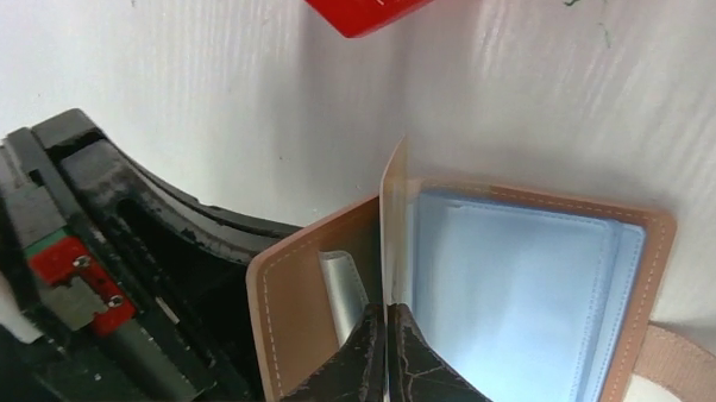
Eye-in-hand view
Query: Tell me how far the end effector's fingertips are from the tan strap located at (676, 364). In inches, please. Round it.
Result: 4
